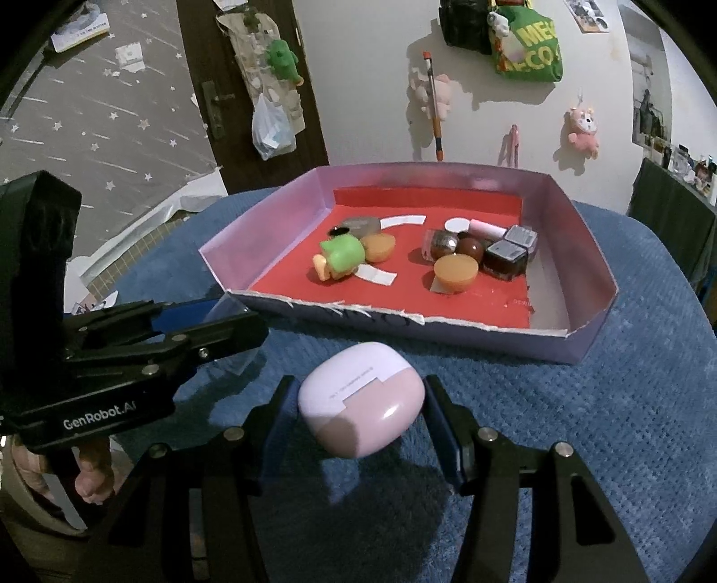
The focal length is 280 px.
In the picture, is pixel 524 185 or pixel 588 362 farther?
pixel 524 185

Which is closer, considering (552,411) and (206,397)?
(552,411)

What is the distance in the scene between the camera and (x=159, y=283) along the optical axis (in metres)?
0.348

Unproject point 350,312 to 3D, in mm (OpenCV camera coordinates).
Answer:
(-6, 1, 174)

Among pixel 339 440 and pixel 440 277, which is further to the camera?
pixel 440 277

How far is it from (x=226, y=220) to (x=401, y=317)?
0.463m

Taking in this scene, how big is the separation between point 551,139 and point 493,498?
152.0 centimetres

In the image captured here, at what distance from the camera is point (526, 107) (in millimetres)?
844

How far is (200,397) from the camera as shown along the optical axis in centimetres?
18.6

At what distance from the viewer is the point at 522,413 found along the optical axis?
0.136m

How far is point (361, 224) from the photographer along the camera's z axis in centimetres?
29.5

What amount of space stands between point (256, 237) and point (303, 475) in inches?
9.42

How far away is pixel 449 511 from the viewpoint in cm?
10.7

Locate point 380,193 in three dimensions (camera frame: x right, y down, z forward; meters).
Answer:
(0.028, -0.157, 0.341)

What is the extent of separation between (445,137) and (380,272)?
1.303 m

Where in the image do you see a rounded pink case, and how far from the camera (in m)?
(361, 399), 0.100 m

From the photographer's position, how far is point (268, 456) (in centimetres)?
7.3

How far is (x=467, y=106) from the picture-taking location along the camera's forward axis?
3.218ft
